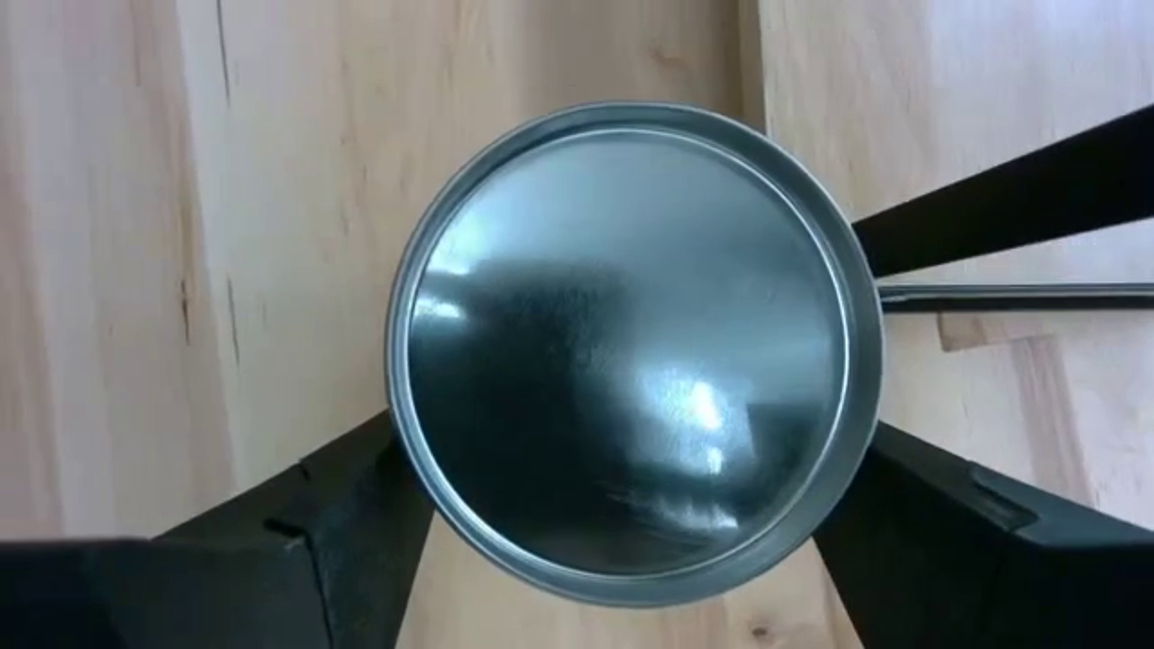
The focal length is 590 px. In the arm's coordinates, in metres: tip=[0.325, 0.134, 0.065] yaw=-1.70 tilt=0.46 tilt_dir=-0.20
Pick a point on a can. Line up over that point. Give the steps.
Can: pixel (635, 347)
Where the gripper would land: (628, 422)
Offset right in the picture ≈ -0.003 m
Offset up in the picture ≈ 0.013 m
Picture right, in the arm's axes = (cos(yaw), sin(yaw)) = (cos(-1.70), sin(-1.70)) = (-0.129, -0.992)
Picture up, in the arm's axes = (-sin(yaw), cos(yaw)) = (0.992, -0.129)
Move = offset right * picture right + offset up * picture up = -0.003 * (-0.129, -0.992) + 0.013 * (0.992, -0.129) = (0.013, 0.001) m
Goal = tip + move = (0.325, 0.134) + (0.013, 0.001) = (0.338, 0.135) m
Length of the move = sqrt(0.013^2 + 0.001^2) = 0.013 m
Lined up before the move (within 0.02 m)? 0.013 < 0.02, so yes
